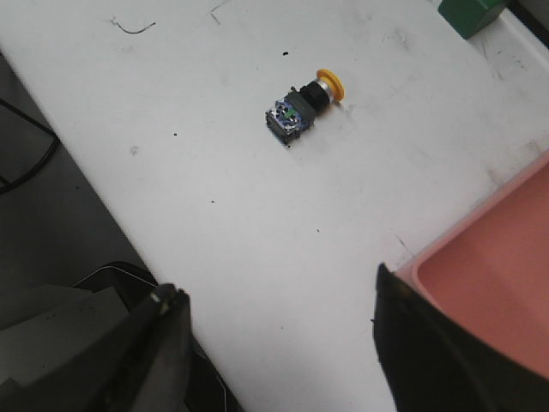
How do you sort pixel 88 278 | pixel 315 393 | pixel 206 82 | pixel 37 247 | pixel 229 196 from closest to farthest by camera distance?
1. pixel 315 393
2. pixel 229 196
3. pixel 206 82
4. pixel 88 278
5. pixel 37 247

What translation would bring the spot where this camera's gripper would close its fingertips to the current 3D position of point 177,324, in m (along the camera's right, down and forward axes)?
(-0.026, -0.001, -0.014)

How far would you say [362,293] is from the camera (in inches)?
15.73

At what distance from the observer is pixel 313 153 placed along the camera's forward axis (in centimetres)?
43.4

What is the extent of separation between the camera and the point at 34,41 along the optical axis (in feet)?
1.495

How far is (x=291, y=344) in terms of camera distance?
1.267 ft

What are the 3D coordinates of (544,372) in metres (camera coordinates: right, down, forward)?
(0.246, 0.159, 0.383)

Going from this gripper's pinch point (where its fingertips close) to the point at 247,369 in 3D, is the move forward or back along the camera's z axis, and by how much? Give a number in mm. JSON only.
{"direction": "forward", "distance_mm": 263}

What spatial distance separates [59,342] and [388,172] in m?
0.579

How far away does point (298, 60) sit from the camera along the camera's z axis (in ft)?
1.506

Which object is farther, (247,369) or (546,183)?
(546,183)

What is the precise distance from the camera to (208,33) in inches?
18.24

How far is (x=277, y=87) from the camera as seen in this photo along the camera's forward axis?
451 millimetres

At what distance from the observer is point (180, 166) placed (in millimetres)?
425

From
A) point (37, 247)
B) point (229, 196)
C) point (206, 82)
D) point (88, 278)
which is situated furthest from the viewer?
point (37, 247)

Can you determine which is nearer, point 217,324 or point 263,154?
point 217,324

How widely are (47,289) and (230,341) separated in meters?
0.740

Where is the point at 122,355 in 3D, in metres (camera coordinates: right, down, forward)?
(-0.027, 0.029, 0.077)

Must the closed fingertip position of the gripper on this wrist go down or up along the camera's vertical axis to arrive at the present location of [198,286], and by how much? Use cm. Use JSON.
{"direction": "down", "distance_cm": 5.3}

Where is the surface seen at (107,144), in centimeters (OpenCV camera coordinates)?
(-16.6, -5.2, 43.0)

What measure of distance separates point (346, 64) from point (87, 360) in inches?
17.14

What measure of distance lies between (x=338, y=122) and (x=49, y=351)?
1.808 ft

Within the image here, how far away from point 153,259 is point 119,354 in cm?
33.8

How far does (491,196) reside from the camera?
41.7 cm

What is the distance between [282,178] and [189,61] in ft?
0.535

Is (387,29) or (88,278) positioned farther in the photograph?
(88,278)

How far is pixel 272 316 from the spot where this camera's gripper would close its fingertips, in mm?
287
